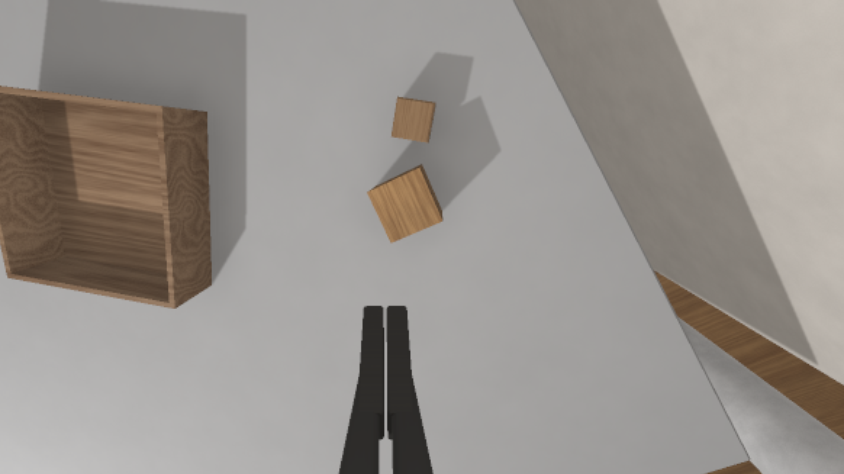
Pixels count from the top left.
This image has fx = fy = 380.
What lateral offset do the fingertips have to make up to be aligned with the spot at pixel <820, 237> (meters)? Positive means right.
0.364
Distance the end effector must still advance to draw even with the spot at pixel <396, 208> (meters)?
0.174
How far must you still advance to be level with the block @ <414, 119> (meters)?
0.208
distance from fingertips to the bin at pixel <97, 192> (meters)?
0.397
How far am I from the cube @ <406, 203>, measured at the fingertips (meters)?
0.180
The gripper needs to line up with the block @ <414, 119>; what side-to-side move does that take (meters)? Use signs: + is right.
0.023
